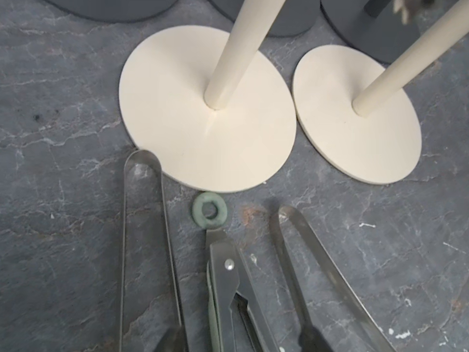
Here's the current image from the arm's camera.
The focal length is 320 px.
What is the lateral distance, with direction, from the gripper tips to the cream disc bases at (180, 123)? Should be 4.2 cm to the left.
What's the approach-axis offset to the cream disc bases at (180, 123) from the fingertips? Close to 15.5 cm.
